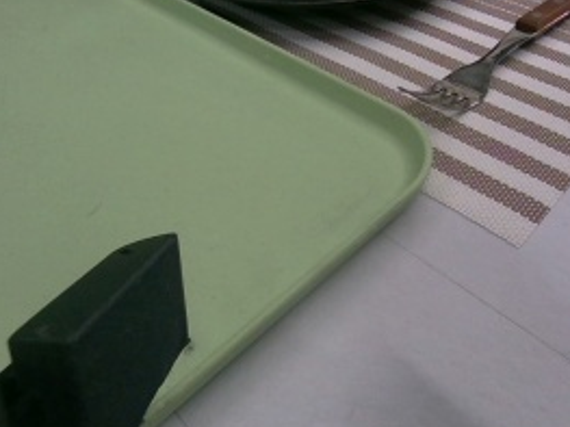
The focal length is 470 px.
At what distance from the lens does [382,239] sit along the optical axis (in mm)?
172

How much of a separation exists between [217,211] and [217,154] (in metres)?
0.03

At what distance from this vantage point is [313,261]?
0.17m

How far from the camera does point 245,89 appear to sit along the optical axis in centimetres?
24.0

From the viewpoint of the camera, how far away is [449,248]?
0.545 ft

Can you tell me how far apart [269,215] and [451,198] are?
0.07 metres

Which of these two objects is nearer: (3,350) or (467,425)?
(467,425)

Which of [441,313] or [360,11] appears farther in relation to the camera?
[360,11]

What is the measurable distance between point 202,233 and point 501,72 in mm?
172

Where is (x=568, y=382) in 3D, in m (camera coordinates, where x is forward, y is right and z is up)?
(0.130, 0.085, -0.051)

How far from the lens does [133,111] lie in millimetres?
236

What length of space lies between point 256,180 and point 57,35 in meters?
0.18

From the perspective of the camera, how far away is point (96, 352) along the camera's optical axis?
69 millimetres

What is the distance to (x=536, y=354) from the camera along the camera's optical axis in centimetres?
13.7

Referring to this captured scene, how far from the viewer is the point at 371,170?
0.20 meters

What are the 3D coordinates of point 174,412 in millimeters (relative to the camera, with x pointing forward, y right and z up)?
(138, -31, -58)

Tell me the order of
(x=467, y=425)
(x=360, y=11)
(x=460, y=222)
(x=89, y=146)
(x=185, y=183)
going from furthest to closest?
(x=360, y=11) → (x=89, y=146) → (x=185, y=183) → (x=460, y=222) → (x=467, y=425)

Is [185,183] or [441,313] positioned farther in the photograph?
[185,183]

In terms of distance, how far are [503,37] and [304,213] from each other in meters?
0.16

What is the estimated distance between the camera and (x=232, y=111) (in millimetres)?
230

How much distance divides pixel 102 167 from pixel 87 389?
159 mm

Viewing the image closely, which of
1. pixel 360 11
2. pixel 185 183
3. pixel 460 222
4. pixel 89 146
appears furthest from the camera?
pixel 360 11

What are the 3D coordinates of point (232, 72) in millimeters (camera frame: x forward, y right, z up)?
(252, -26, 73)
